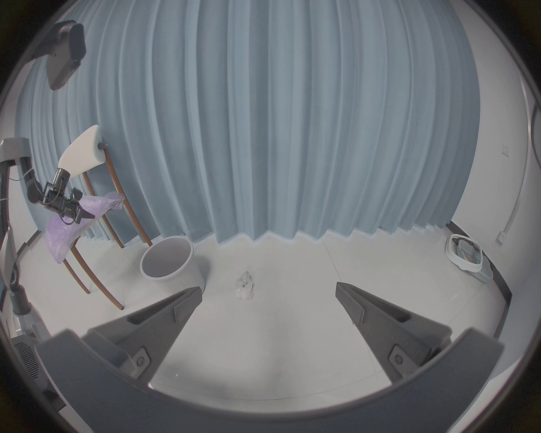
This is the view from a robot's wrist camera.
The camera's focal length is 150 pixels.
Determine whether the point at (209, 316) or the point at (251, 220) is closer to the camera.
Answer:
the point at (209, 316)
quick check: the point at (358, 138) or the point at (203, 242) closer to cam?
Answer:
the point at (358, 138)
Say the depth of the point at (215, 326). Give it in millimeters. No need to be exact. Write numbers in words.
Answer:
four hundred seventy-six millimetres
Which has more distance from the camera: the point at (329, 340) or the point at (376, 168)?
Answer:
the point at (376, 168)
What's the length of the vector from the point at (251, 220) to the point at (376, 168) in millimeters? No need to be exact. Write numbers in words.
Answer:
seven hundred twenty-seven millimetres
